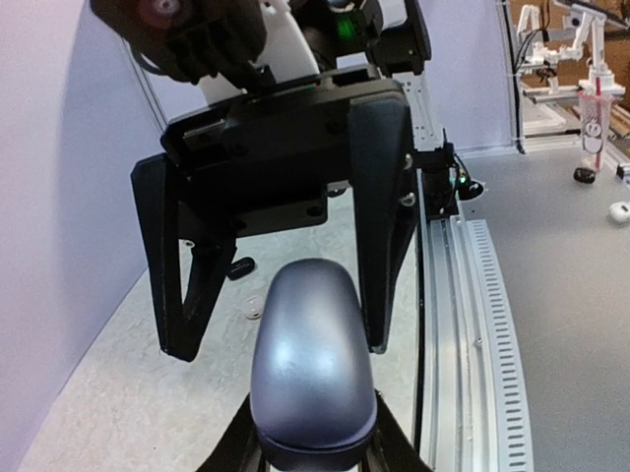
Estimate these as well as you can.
Can you measure the charging case at (313, 364) to the surface at (97, 274)?
Roughly 842 millimetres.

Can you measure the surface at (189, 90) to the surface at (459, 315)?
Roughly 924 millimetres.

Can you measure the surface at (246, 227) to the surface at (47, 319)?
Roughly 699 millimetres.

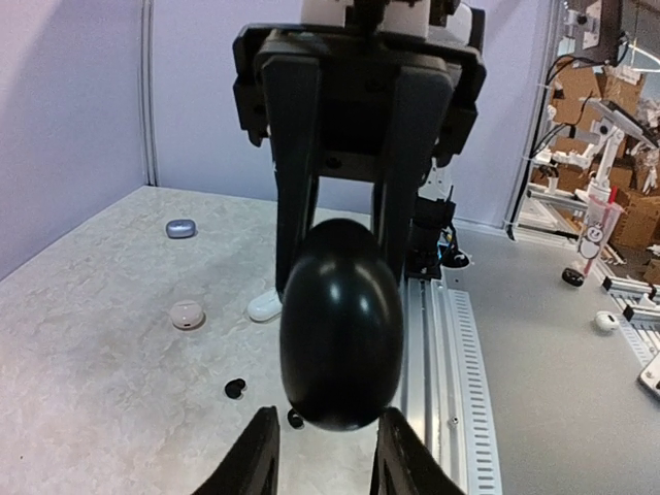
Can you measure the surface at (250, 261) to the black charging case at (339, 325)?
Roughly 581 millimetres.

Can you measure the lavender case at (180, 228) to the surface at (572, 81)?
Roughly 3802 millimetres.

Can you measure the surface at (175, 355) to the surface at (120, 305)?
Roughly 149 millimetres.

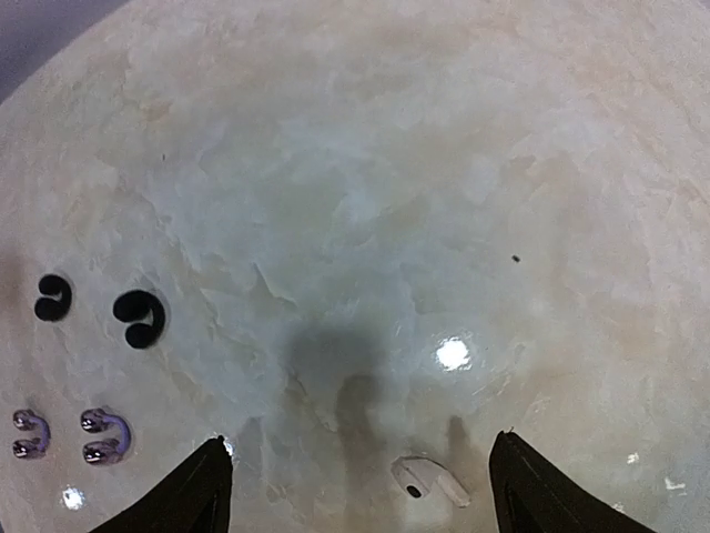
Can you measure the surface at (418, 197) to the beige marbled table at (366, 167)?
Roughly 28 millimetres.

Can you measure the surface at (221, 401) to the surface at (442, 435)?
Roughly 92 millimetres.

Can you measure the surface at (575, 179) to the surface at (88, 323)?
Roughly 256 millimetres.

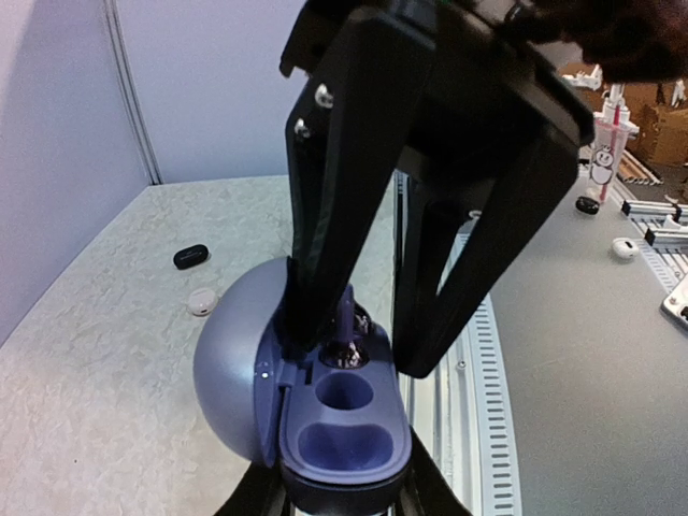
Can you measure the open lavender charging case at (346, 434) to the white earbud at (199, 301)?
Roughly 517 millimetres.

Can you measure the black earbud at (191, 256) to the surface at (374, 173)?
Roughly 604 millimetres.

Can you measure the surface at (604, 94) to the surface at (210, 452)?
Roughly 1546 millimetres.

